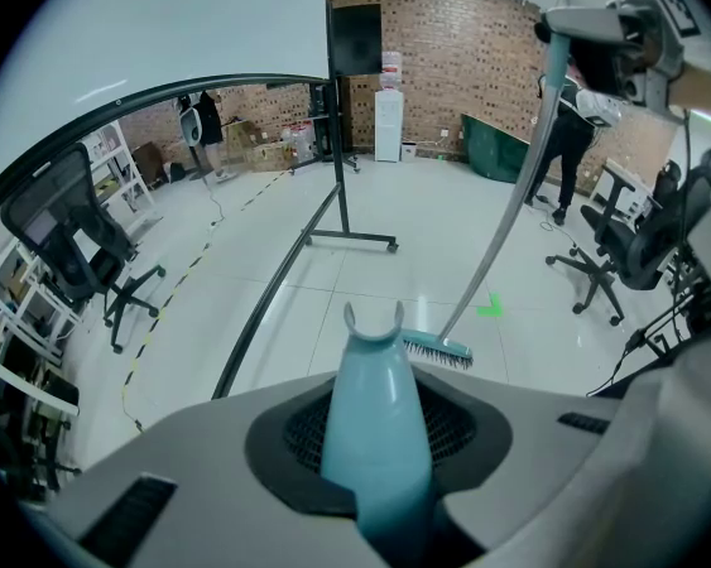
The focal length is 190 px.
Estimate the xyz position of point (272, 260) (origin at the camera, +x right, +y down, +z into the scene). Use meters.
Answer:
(-0.491, -0.133, 1.076)

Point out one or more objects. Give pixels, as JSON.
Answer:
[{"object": "dustpan handle", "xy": [373, 439]}]

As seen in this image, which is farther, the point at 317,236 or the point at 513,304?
the point at 317,236

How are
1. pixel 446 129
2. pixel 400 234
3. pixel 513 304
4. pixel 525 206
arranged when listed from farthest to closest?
1. pixel 446 129
2. pixel 525 206
3. pixel 400 234
4. pixel 513 304

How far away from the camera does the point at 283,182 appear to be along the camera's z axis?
1831 millimetres

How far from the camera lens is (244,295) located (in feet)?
3.05

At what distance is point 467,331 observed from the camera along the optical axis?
723 millimetres

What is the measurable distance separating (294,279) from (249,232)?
2.129 ft

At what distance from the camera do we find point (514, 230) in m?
1.14

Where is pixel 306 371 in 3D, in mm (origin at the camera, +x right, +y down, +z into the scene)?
(-190, 334, 689)

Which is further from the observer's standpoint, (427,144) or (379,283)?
(427,144)

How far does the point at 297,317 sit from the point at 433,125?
2.70 m

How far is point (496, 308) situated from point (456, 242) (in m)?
0.49

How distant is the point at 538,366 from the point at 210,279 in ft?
5.76

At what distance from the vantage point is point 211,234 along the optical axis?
4.357ft

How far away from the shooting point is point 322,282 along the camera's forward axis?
37.51 inches

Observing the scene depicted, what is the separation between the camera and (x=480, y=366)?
2.054 feet

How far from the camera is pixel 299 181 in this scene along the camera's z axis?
1.81 metres
